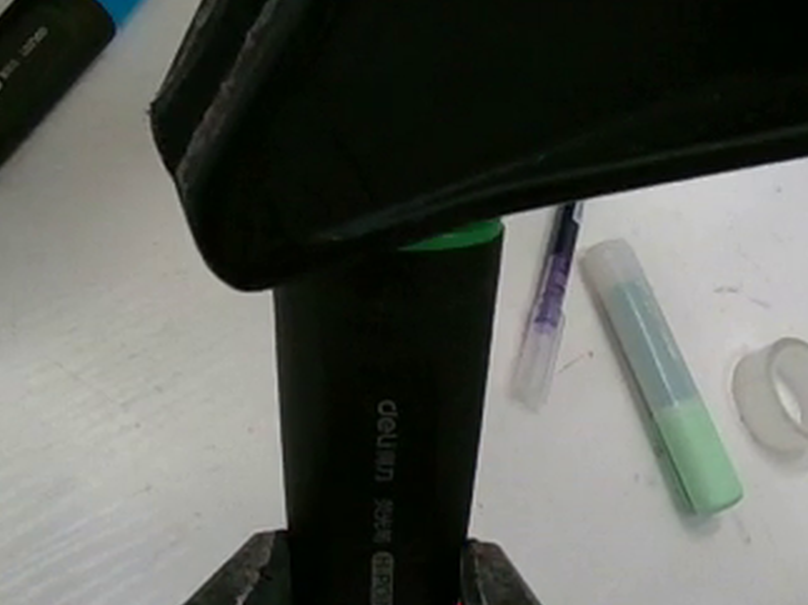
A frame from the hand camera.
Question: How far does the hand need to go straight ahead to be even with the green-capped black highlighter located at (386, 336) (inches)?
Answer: 0.3

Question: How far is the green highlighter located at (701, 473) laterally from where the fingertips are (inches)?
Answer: 4.6 to the right

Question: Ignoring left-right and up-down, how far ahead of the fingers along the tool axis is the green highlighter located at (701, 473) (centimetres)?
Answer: 15.7

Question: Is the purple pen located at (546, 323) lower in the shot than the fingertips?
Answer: no

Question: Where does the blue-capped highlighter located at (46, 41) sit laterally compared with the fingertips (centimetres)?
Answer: 10.4 to the left

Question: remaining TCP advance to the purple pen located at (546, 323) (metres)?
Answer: 0.194

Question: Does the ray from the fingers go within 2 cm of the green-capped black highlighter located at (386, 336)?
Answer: no

